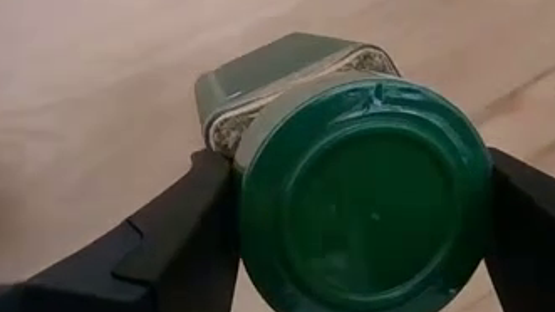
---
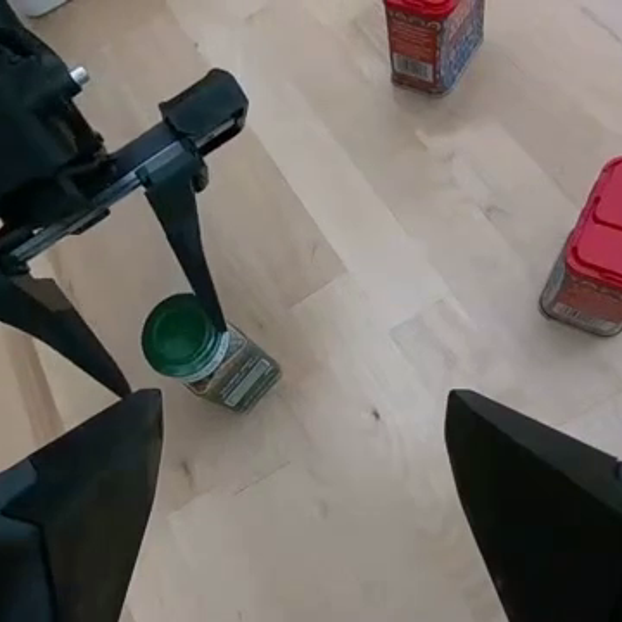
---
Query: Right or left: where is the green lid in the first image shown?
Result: right
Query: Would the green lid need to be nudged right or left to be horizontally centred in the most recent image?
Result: right
